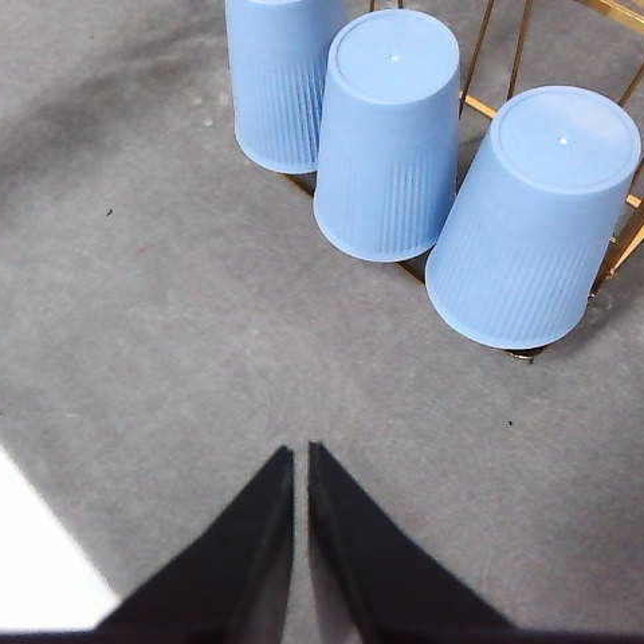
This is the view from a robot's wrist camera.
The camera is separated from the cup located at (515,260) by 255 millimeters.
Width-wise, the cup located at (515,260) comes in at 65 millimeters.
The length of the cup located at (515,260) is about 120 millimeters.
